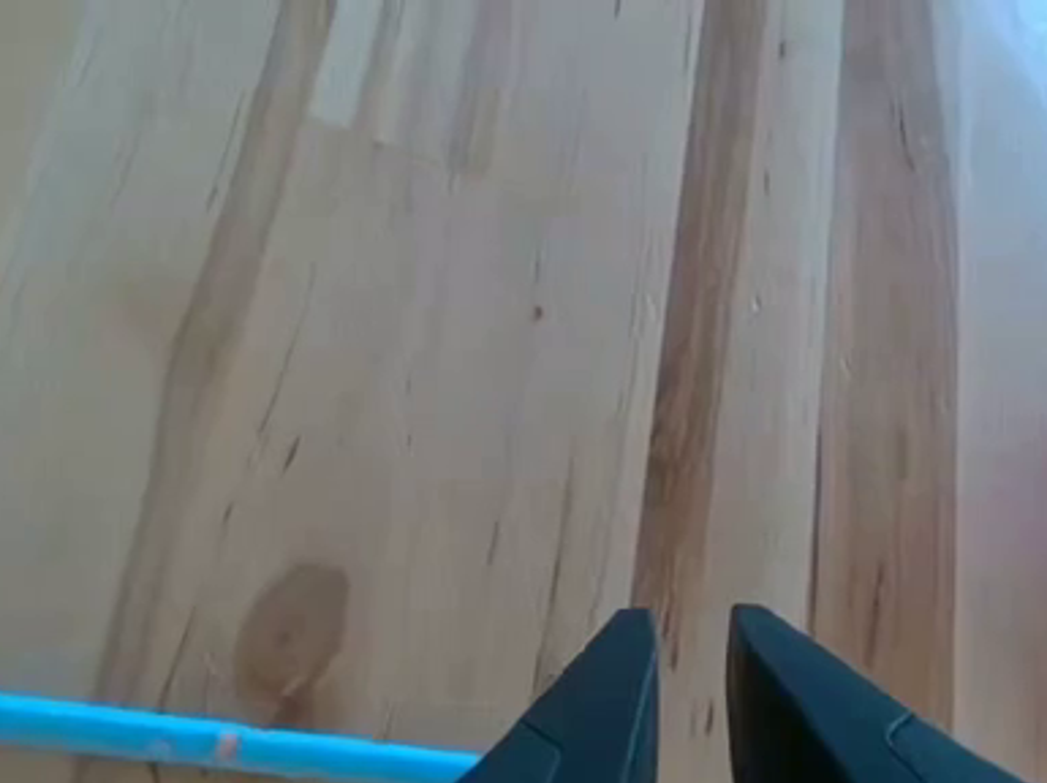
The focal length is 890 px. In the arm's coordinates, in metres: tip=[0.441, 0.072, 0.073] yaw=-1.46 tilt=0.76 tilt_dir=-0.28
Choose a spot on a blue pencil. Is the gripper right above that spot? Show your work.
Blue pencil: at (72, 721)
Going straight down, the gripper lands at: (523, 701)
Error right in the image ≈ -0.077 m
Error up in the image ≈ -0.007 m
Image right, in the arm's axes = (cos(yaw), sin(yaw)) = (cos(-1.46), sin(-1.46)) = (0.111, -0.994)
Image up, in the arm's axes = (-sin(yaw), cos(yaw)) = (0.994, 0.111)
Move = error right · image right + error up · image up = -0.077 · (0.111, -0.994) + (-0.007) · (0.994, 0.111) = (-0.016, 0.076) m
New position = tip + move = (0.441, 0.072) + (-0.016, 0.076) = (0.425, 0.148) m
Distance to move = √((-0.016)² + 0.076²) = 0.078 m
Lined up (within 0.02 m)? 0.078 ≥ 0.02, so no
